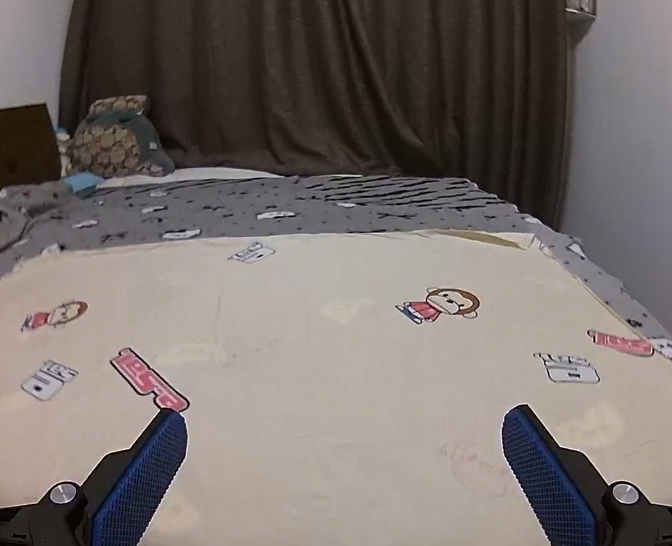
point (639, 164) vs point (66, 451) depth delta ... 0.946m.
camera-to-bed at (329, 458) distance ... 0.285m.
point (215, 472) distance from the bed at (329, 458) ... 0.092m.
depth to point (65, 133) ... 1.544m.
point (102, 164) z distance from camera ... 1.582m.
